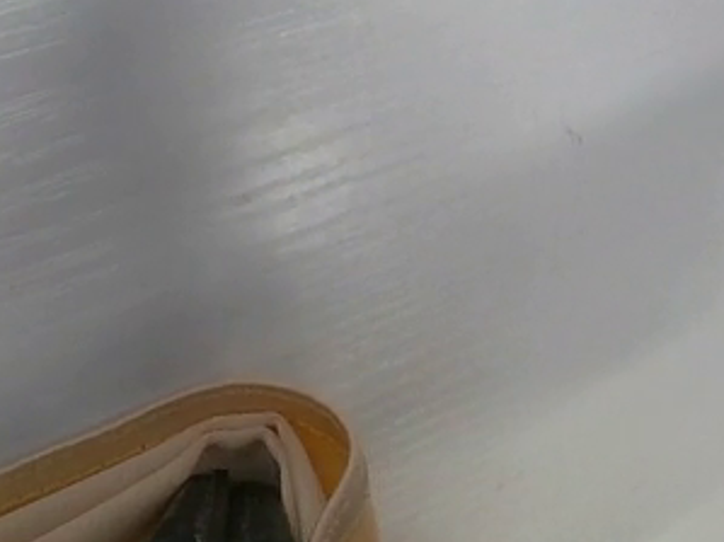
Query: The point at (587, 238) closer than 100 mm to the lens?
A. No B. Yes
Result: A
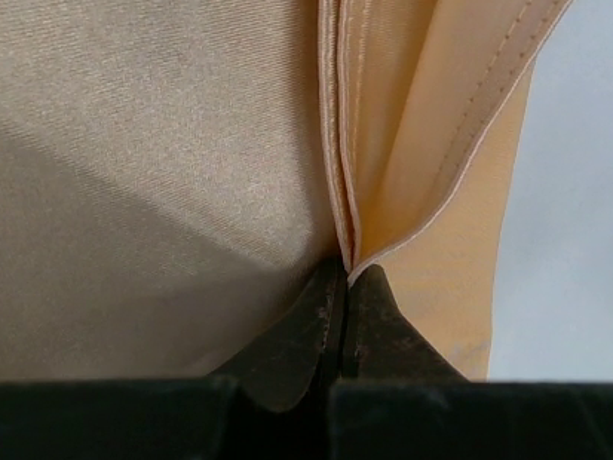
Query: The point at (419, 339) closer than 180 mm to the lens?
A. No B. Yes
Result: B
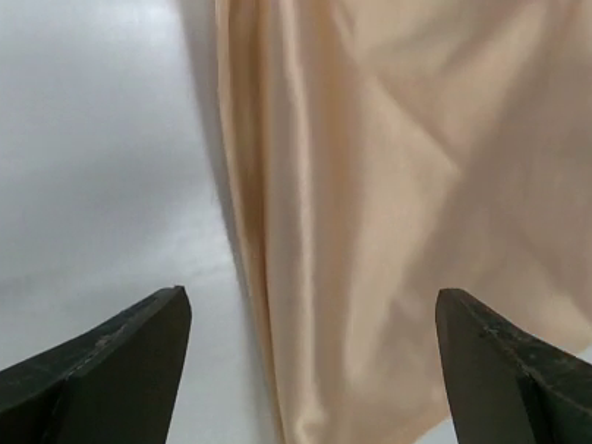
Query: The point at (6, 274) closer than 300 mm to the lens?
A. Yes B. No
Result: A
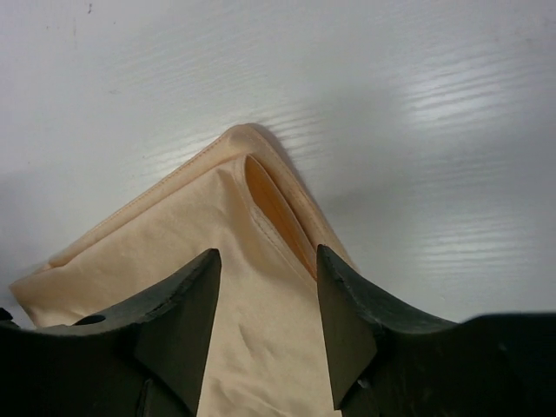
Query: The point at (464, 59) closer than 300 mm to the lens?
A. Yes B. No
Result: A
